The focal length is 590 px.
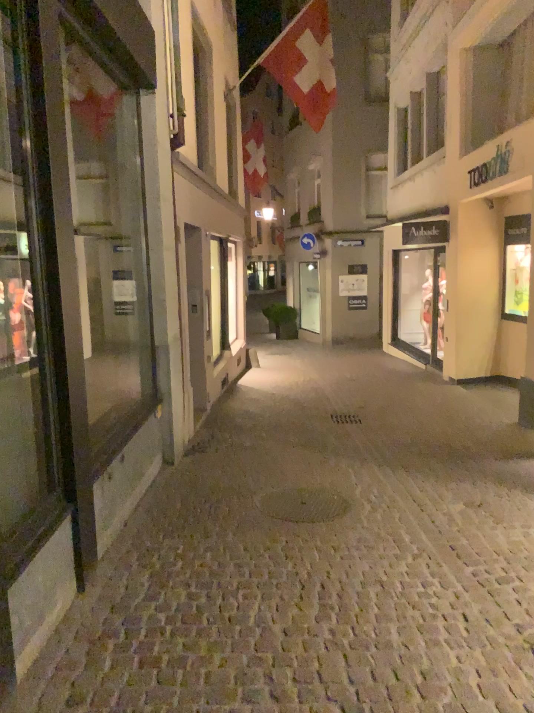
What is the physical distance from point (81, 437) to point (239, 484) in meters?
2.05

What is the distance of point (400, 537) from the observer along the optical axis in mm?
3727

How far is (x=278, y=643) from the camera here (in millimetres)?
2586

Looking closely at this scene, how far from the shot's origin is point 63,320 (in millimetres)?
2844

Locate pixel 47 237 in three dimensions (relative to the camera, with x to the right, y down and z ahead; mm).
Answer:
(-1025, -524, 2787)

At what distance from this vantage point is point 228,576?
10.5 ft

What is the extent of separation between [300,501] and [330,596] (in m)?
1.36

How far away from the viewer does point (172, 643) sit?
8.50 feet

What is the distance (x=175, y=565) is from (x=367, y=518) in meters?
1.40

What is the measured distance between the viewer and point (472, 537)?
3686 millimetres

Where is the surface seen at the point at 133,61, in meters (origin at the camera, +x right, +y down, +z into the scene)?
(-0.93, -2.02, 4.18)

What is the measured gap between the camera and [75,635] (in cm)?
265

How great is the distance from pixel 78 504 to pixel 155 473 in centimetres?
199

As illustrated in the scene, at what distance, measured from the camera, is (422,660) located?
247 cm

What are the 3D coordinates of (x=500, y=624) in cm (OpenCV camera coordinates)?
(108, 127, 274)

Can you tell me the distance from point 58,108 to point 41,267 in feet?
2.44

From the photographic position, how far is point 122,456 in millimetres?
4055

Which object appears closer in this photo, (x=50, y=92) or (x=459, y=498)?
(x=50, y=92)

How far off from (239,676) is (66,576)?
1045 millimetres
